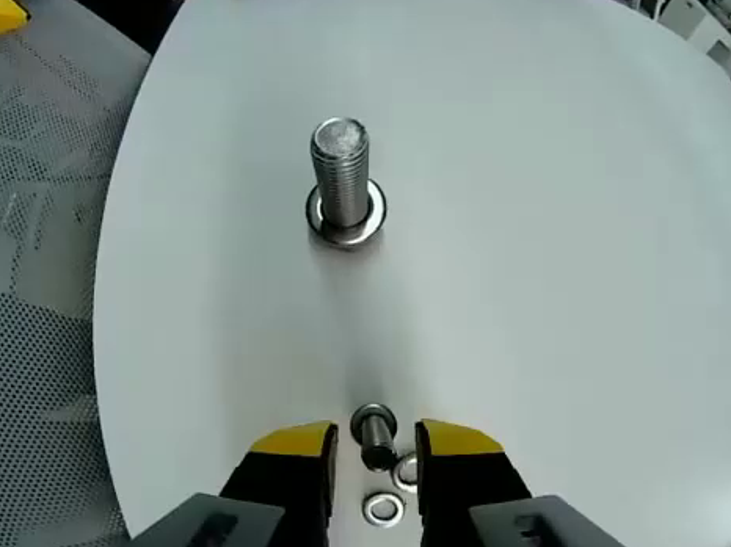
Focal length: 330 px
As the frame is displayed, does the small washer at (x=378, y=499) sit down or up from the short grey metal cylinder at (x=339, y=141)?
Answer:
Down
Is the short grey metal cylinder too wide for gripper fingers that max out at 30 millimetres? Answer yes or no.
Answer:
No
